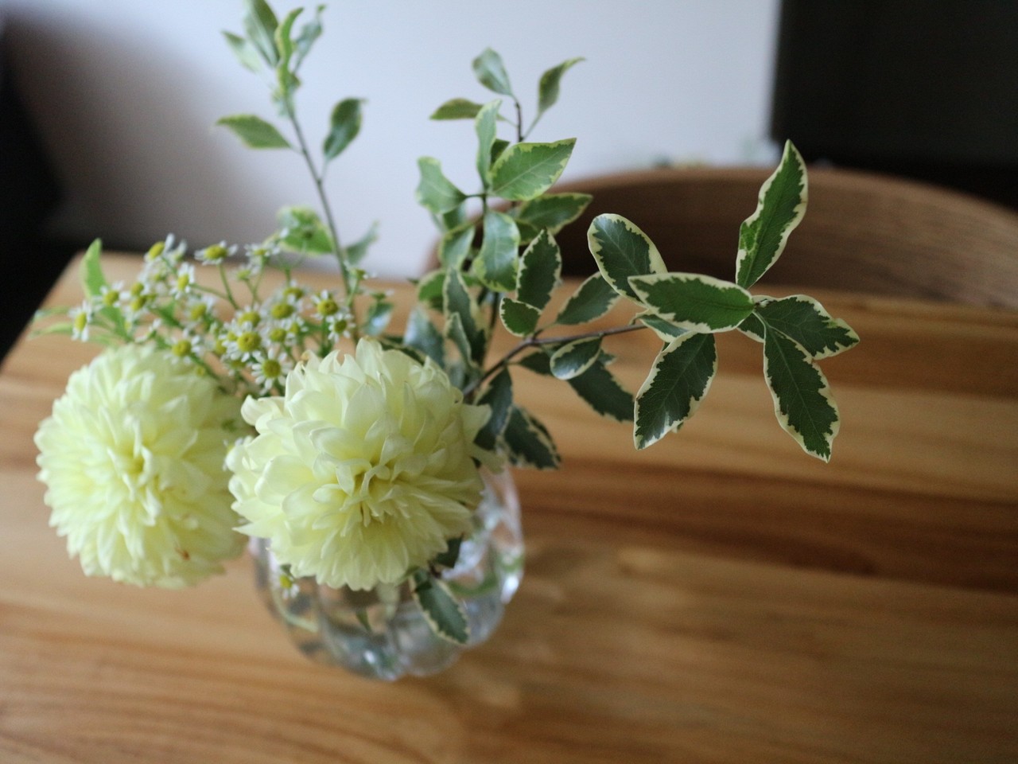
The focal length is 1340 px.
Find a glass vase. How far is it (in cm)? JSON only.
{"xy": [393, 610], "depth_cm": 48.2}
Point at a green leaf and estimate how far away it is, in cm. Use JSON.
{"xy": [771, 218], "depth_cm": 37.5}
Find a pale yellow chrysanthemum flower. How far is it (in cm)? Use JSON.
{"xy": [359, 468], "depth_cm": 38.8}
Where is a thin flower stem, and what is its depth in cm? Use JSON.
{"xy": [547, 342], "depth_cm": 43.1}
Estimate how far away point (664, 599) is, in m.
0.533
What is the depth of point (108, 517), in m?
0.420
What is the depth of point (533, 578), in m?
0.543
